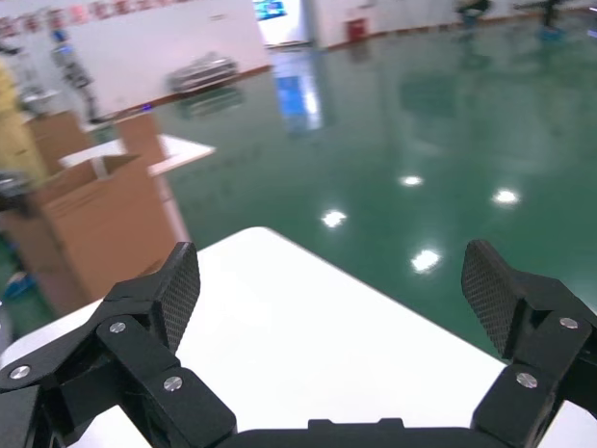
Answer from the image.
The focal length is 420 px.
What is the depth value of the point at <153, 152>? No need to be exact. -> The camera is 2069 millimetres from the point at <153, 152>.
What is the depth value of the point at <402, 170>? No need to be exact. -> The camera is 3124 millimetres from the point at <402, 170>.
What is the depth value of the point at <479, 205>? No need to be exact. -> The camera is 2508 millimetres from the point at <479, 205>.
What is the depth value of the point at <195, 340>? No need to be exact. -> The camera is 714 millimetres from the point at <195, 340>.
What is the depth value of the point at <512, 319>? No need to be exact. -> The camera is 112 millimetres from the point at <512, 319>.
